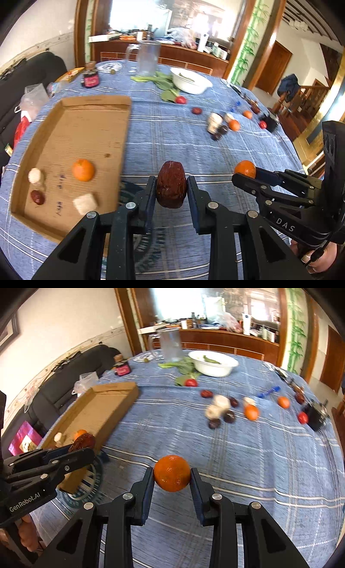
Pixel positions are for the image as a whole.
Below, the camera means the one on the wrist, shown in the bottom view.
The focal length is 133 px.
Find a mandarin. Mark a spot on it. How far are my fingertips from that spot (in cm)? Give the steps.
Where the fingertips would meet: at (171, 472), depth ~ 12.9 cm
Mandarin: at (172, 473), depth ~ 10.3 cm
Forward = object depth - fingertip depth = 10.3 - 12.9 = -2.6 cm
Right of the fingertips ~ 0.1 cm
Down from the fingertips ~ -0.7 cm
Straight-line distance = sqrt(forward**2 + right**2 + down**2) = sqrt((-2.6)**2 + 0.1**2 + (-0.7)**2) = 2.7 cm
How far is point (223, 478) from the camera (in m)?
0.18
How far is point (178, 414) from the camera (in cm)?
27.0
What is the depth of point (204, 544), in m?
0.12
